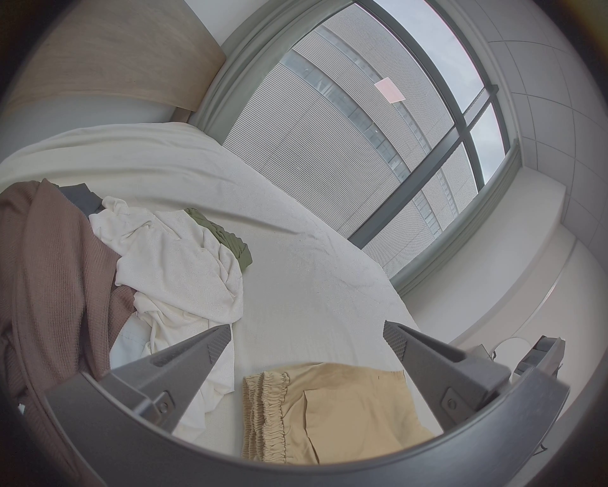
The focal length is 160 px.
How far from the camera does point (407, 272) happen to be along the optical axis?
155.0 cm

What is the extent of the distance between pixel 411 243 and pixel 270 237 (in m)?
1.593

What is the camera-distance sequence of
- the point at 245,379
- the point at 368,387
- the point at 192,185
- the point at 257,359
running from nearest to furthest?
the point at 245,379 < the point at 257,359 < the point at 368,387 < the point at 192,185

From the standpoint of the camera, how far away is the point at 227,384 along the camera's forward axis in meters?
0.143

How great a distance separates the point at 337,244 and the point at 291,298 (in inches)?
25.97

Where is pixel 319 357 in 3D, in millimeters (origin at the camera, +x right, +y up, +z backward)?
(32, -219, -277)

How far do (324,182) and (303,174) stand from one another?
0.569ft

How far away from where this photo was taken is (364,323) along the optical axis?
0.483 meters

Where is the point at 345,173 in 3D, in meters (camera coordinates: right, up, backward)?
(0.325, 0.544, -1.185)

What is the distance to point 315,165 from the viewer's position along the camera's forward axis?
1.122 metres

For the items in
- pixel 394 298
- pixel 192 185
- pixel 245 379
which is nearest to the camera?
pixel 245 379

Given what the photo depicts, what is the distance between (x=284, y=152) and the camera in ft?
3.407

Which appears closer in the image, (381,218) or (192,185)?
(192,185)

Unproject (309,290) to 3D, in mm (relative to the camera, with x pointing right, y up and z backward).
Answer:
(17, -122, -424)

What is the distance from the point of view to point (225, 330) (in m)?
0.085

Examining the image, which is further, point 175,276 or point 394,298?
point 394,298

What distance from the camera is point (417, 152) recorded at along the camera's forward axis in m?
1.142

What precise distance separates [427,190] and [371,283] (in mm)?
1090

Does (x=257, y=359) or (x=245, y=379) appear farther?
(x=257, y=359)

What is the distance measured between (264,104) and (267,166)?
421 mm

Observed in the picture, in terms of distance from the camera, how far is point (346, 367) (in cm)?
26.3

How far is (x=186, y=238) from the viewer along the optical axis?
22.3 centimetres

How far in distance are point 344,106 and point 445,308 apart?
2.174 meters
